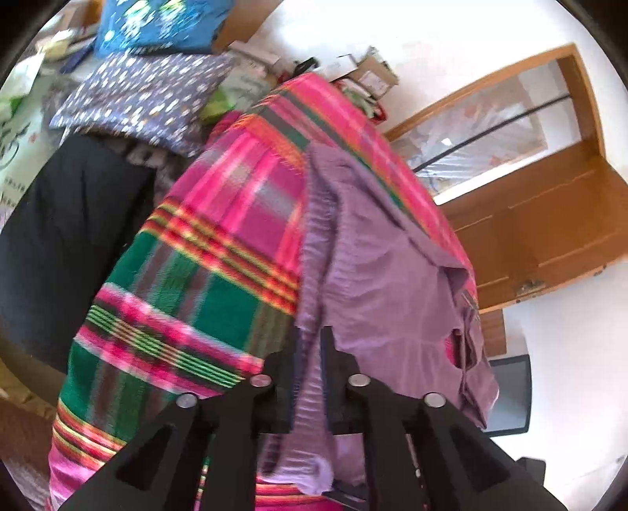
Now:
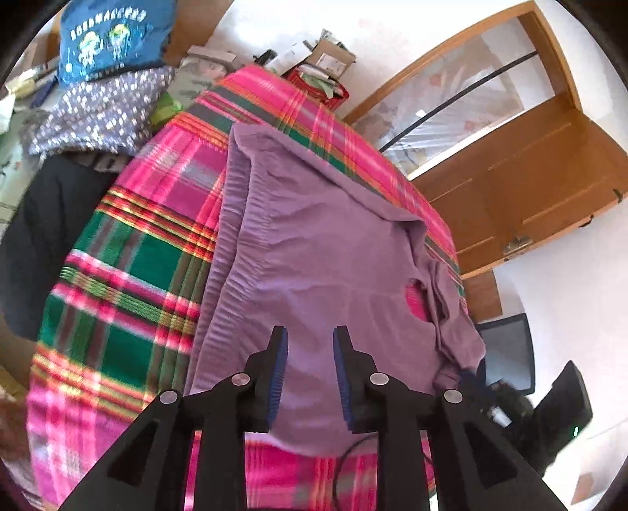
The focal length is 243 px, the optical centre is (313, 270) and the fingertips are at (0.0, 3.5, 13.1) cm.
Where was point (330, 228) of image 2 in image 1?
[396, 276]
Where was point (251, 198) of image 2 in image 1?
[340, 244]
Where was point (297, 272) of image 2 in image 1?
[374, 328]
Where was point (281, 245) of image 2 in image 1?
[362, 298]
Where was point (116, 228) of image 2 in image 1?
[174, 260]
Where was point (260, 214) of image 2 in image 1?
[346, 261]
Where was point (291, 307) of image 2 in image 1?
[367, 367]
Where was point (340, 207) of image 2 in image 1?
[402, 251]
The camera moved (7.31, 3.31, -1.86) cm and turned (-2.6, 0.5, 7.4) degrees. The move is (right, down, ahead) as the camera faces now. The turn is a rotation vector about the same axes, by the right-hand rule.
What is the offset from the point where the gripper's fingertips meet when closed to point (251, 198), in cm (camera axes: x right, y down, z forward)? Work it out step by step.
Same point in image 1: (340, 244)
Lens distortion: small
Corrected for the turn = (340, 244) rotated by (2.6, -0.5, -7.4) degrees = (334, 230)
Parallax in x = 334 - 251 = 83 px
Pixels from centre = 334 - 313 = 21 px
Depth = (focal length · move right - pixels from centre · move ahead) / parallax = (243 · 7.31 - 21 · (-1.86)) / 83 = (1776.33 - (-39.06)) / 83 = 1815.39 / 83 = 21.9 cm
Right of the camera ≈ -5.9 cm
Down from the camera ≈ -6.8 cm
From the fingertips = (right, down, depth) - fingertips = (-5.9, -6.8, 21.9) - (0.0, 3.5, 13.1) = (-5.9, -10.3, 8.8) cm
Between the fingers? no
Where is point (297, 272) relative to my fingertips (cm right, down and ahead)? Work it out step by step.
Same point in image 1: (374, 328)
Lens distortion: small
Corrected for the turn = (374, 328) rotated by (2.6, -0.5, -7.4) degrees = (377, 308)
Parallax in x = 377 - 297 = 80 px
Pixels from centre = 377 - 313 = 64 px
Depth = (focal length · move right - pixels from centre · move ahead) / parallax = (243 · 7.31 - 64 · (-1.86)) / 80 = (1776.33 - (-119.04)) / 80 = 1895.37 / 80 = 23.7 cm
Right of the camera = (x - centre x) · depth / focal length = (297 - 313) · 23.7 / 243 = -1.6 cm
Down from the camera = (y - centre y) · depth / focal length = (272 - 270) · 23.7 / 243 = 0.2 cm
From the fingertips = (right, down, depth) - fingertips = (-1.6, 0.2, 23.7) - (0.0, 3.5, 13.1) = (-1.6, -3.3, 10.6) cm
Between the fingers? no
